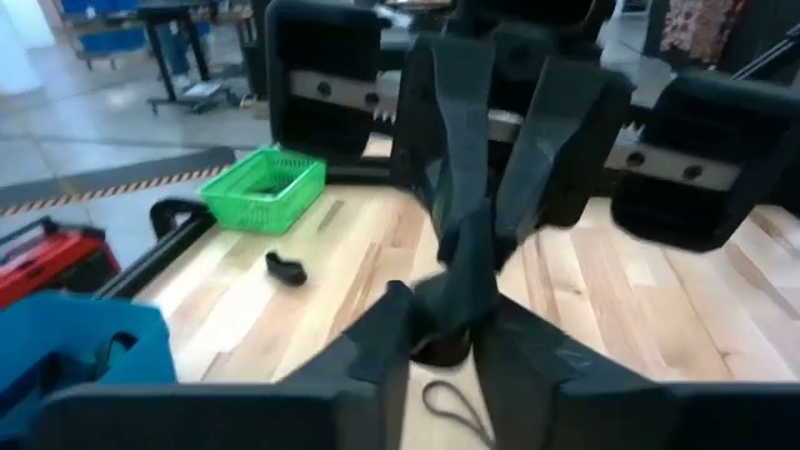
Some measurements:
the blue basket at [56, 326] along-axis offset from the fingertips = 175 mm
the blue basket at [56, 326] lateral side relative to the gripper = left
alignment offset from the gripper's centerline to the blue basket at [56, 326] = left 286 mm and down 126 mm
